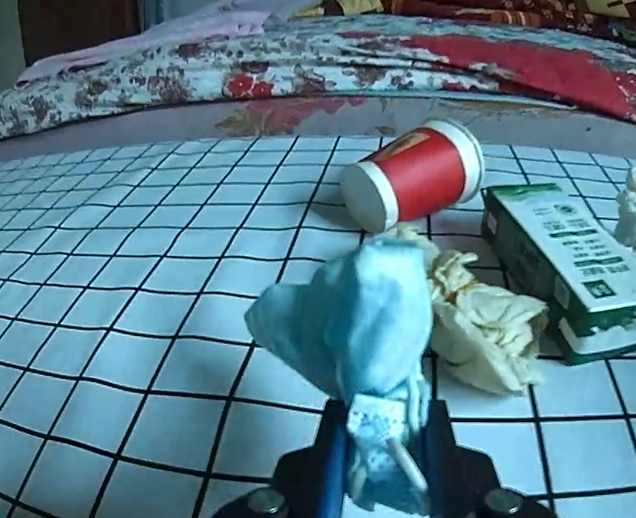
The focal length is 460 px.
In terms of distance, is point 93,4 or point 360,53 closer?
point 360,53

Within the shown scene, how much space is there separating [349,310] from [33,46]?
2635 millimetres

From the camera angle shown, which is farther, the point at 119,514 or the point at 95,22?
the point at 95,22

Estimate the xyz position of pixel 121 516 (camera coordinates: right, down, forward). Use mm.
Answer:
(-82, 98, 148)

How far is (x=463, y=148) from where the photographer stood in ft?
0.945

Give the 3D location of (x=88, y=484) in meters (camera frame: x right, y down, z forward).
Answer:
(-0.102, 0.092, 0.160)

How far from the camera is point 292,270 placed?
280 mm

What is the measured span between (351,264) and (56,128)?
2.158 feet

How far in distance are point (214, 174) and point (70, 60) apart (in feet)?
1.949

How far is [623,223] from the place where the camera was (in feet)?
0.813

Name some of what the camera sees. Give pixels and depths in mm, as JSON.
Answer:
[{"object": "blue face mask", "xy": [356, 325], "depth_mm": 104}, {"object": "gridded table", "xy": [26, 314], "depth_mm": 263}]

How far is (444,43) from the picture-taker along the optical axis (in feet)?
1.729

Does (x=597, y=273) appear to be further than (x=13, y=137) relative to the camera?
No

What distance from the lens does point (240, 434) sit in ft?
0.592

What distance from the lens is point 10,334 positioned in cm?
24.7

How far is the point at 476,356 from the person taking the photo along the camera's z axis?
0.177 m

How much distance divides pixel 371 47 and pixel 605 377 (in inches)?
18.53

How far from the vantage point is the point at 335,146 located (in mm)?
455
